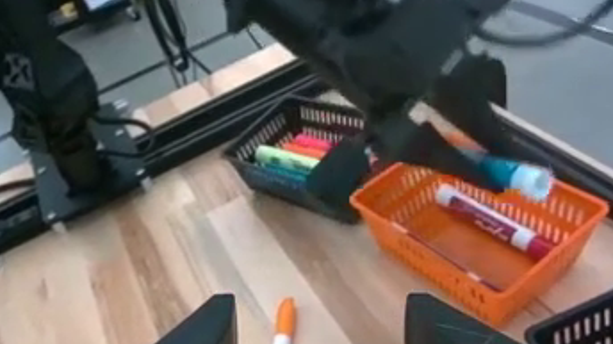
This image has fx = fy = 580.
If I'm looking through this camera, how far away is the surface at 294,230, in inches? Estimated at 21.1 inches.
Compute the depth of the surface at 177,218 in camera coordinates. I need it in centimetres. Maybe 59.2 centimetres.
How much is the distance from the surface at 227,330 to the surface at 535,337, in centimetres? Close to 30.5 centimetres.
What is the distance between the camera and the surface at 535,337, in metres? Approximately 0.345 metres.
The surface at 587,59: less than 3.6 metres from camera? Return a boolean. True
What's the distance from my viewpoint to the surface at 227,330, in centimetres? 8.8 centimetres from the camera.
